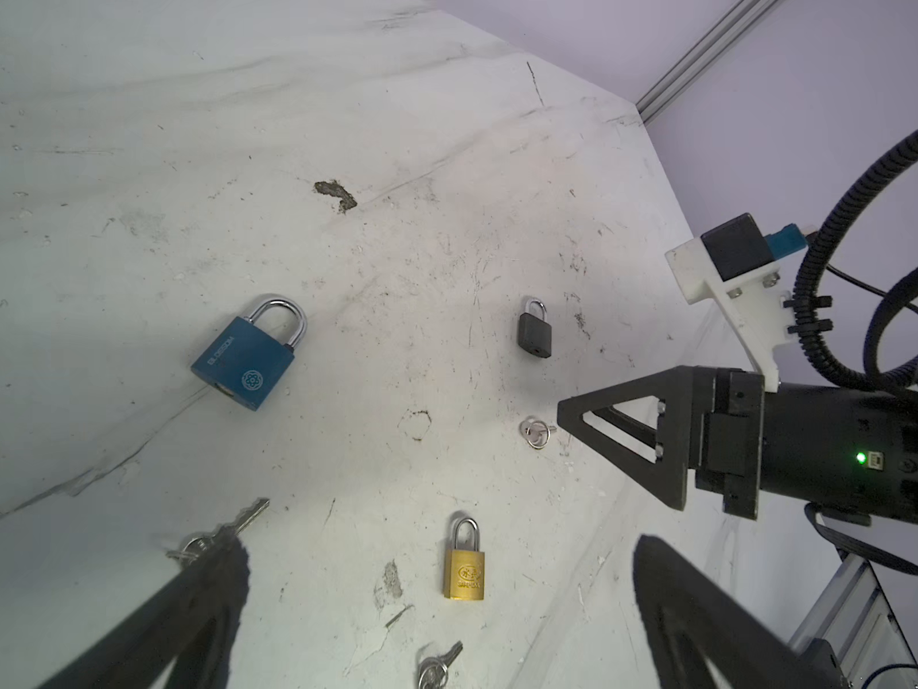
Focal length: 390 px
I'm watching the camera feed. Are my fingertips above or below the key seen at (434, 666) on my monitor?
above

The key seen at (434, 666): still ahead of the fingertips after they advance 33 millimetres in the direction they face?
yep

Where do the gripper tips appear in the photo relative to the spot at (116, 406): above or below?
below

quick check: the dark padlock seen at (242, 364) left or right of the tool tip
left

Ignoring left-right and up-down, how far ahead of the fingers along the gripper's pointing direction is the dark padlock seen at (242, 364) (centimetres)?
11.7 centimetres

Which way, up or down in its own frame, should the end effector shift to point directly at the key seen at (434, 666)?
down

